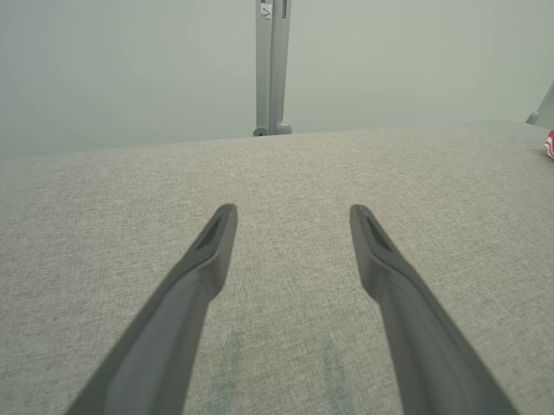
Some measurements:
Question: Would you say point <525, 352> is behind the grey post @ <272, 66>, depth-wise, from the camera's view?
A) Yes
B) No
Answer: B)

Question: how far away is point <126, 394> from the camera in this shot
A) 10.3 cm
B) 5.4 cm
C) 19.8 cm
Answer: B)

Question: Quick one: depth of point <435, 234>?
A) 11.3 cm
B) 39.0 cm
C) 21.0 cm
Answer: C)

